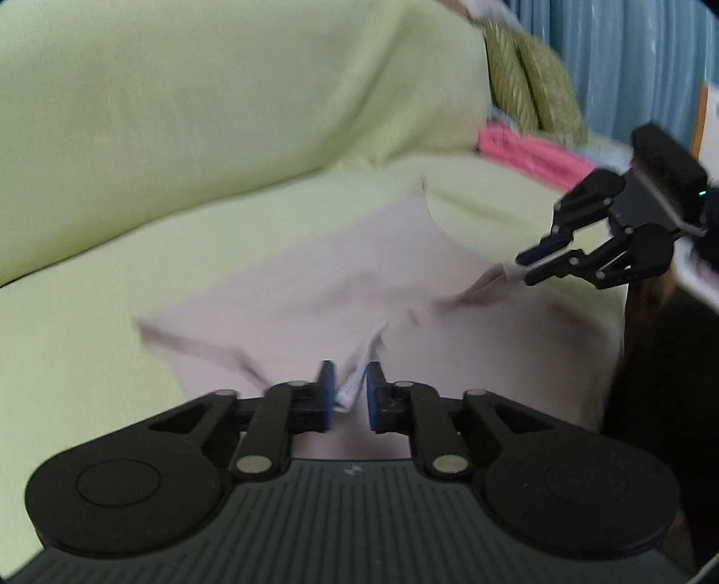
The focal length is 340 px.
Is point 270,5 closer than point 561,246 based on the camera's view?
No

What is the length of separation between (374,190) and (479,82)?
1.735ft

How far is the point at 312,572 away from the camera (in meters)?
0.034

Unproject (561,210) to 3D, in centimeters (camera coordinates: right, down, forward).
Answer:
(17.5, -6.5, 23.8)

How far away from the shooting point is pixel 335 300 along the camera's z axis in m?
0.285

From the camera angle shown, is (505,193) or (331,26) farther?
(505,193)

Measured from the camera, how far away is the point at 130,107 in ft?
1.075

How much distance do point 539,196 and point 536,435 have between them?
2.261 feet

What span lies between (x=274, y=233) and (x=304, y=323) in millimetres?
193

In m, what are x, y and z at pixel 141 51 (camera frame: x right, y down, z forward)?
(-0.287, -0.318, 0.295)

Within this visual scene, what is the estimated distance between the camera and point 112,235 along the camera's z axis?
1.293 feet

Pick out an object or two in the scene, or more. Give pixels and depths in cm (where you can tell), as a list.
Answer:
- green sofa backrest (225, 99): 42.1 cm
- pale beige garment (315, 288): 29.8 cm
- patterned green cushion (534, 79): 70.3 cm
- blue curtain (629, 59)
- light green sofa seat (81, 324): 26.5 cm
- pink cloth (530, 153): 73.9 cm

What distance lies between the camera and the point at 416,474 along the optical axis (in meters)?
0.058

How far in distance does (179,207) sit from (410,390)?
478mm

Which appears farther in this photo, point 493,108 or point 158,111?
point 493,108

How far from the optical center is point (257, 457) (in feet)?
0.204

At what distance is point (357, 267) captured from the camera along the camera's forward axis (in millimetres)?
326

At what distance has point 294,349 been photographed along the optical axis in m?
0.239
